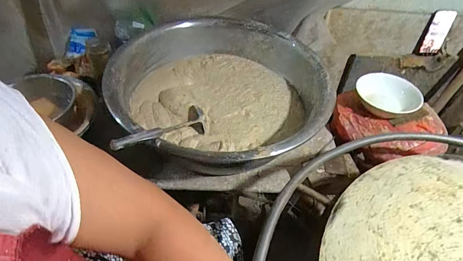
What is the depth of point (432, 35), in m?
1.050
